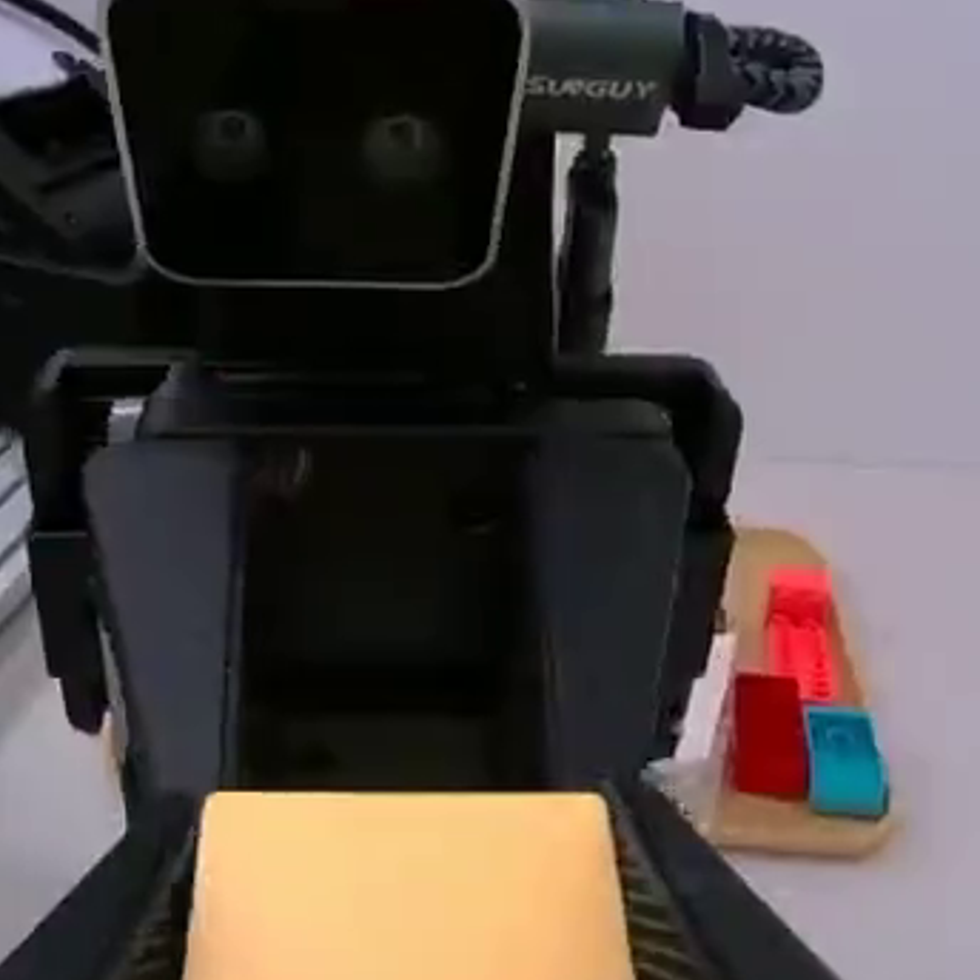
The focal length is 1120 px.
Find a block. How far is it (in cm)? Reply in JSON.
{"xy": [405, 924], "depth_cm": 8.1}
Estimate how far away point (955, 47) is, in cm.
68.5
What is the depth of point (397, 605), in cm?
15.7
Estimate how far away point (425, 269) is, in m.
0.132
